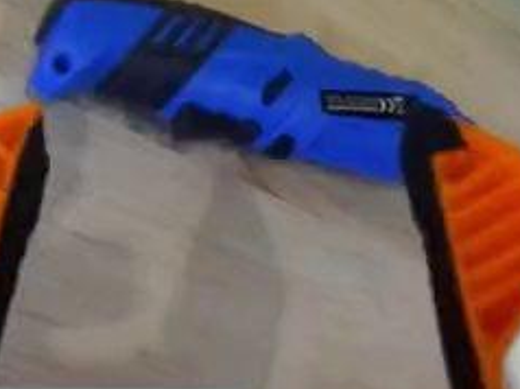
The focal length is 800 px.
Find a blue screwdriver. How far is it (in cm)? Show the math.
Position in the image: (243, 108)
Edge pixels: (231, 144), (264, 29)
Apparent span = √((264 - 231)² + (144 - 29)²) = 120 px
True span ≈ 4.6 cm
Depth = focal length × true span / apparent span = 800 × 4.6 / 120 = 30.7 cm
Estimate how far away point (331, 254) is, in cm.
34.6
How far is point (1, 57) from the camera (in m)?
0.292
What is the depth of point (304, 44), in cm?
31.7
